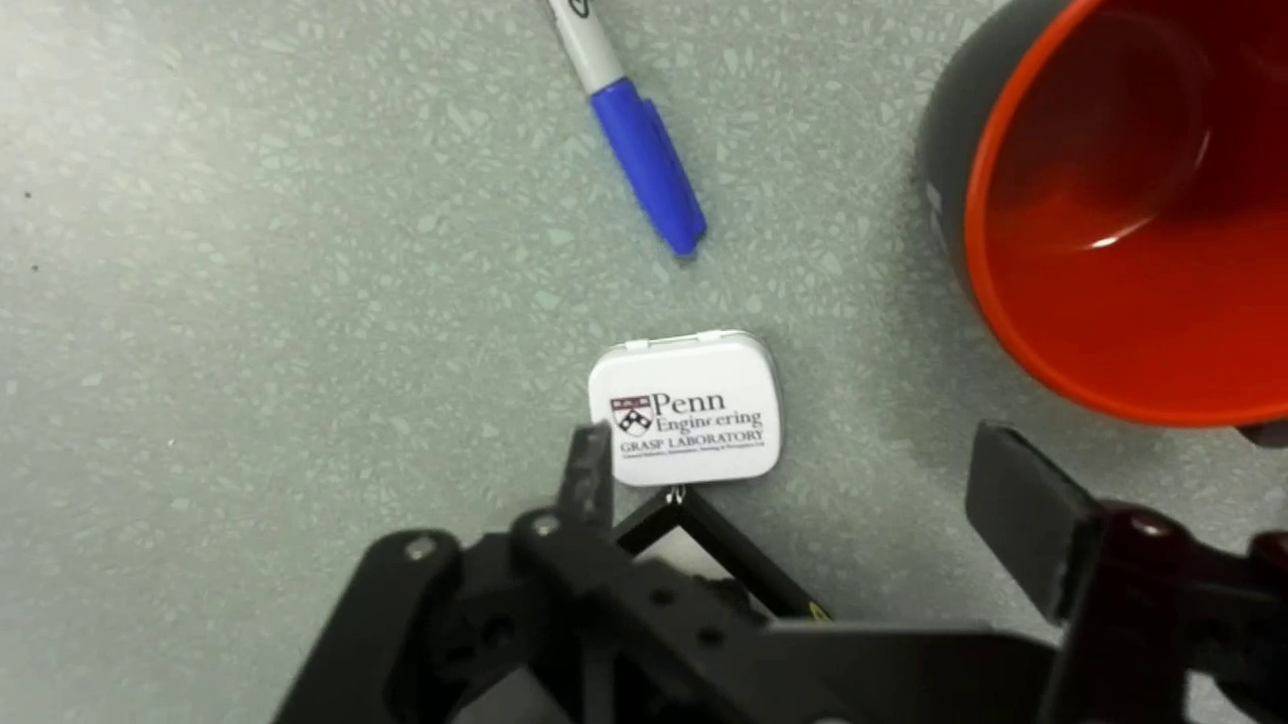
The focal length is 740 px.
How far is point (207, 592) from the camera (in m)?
0.318
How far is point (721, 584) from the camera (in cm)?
23.7
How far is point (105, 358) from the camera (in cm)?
27.2
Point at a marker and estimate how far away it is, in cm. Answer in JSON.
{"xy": [632, 124], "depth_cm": 20.1}
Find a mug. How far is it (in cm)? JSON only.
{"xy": [1102, 144], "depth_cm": 19.2}
